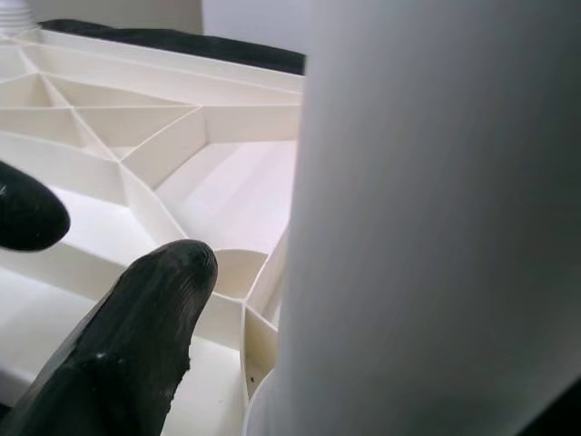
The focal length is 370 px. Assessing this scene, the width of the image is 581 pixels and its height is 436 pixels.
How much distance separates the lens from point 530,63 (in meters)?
0.034

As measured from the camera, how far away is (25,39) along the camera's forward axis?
1.209 ft

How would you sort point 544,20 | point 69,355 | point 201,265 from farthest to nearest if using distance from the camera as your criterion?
1. point 201,265
2. point 69,355
3. point 544,20

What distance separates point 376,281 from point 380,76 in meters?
0.036

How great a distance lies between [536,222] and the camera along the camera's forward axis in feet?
0.127

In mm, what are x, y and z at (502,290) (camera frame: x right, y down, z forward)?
(25, 9, 43)

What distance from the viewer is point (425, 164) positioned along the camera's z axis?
1.61 inches

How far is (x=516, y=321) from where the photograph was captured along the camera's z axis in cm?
4.4

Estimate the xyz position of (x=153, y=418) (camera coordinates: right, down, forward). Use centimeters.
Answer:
(-2.3, 3.5, 6.2)

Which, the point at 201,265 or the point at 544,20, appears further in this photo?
the point at 201,265

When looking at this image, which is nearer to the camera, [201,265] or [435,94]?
[435,94]

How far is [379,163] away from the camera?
64mm

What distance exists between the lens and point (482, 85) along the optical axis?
0.036m

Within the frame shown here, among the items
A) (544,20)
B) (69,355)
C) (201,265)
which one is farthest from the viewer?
(201,265)

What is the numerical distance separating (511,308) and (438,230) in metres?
0.013

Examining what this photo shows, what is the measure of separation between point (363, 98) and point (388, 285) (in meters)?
0.037

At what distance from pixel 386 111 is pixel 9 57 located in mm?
412

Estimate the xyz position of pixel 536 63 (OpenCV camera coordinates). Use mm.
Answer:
(23, -14, 34)

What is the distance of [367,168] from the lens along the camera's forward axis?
0.067 meters

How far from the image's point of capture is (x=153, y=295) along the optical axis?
0.069 m

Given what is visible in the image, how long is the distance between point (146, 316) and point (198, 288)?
0.018 m

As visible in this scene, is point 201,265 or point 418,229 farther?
point 201,265
